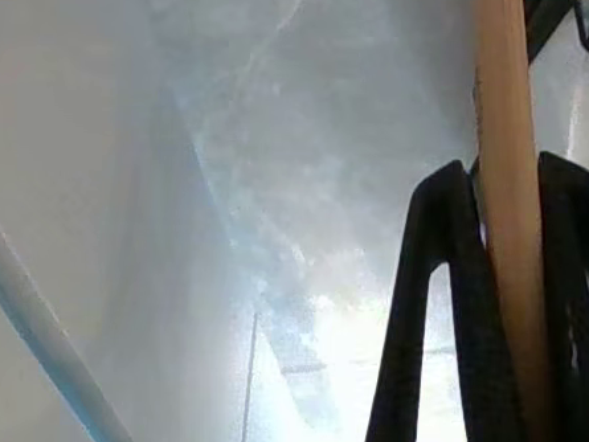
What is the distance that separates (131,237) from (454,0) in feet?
1.238

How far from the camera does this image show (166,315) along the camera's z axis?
75.8cm

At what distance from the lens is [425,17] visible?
0.839 m

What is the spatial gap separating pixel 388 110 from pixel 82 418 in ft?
1.593

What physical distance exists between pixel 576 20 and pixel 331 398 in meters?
0.823

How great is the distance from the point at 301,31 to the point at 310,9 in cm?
2.6

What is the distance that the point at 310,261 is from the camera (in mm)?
1082

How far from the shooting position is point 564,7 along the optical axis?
0.564 meters

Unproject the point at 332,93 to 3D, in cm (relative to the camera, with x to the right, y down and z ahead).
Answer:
(4.4, -13.4, 91.2)

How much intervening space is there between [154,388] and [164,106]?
11.05 inches

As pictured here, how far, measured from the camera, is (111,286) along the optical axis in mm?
654

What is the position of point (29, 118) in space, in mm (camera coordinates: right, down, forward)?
(-162, -64, 576)

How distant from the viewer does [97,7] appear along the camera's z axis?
0.727 metres

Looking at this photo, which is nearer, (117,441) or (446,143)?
(117,441)

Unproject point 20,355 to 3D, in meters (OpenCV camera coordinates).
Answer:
(-0.150, 0.076, 0.511)

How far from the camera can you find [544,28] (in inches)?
23.15

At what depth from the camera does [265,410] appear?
1.038m

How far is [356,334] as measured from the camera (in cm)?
116.9

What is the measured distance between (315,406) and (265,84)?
0.565 m
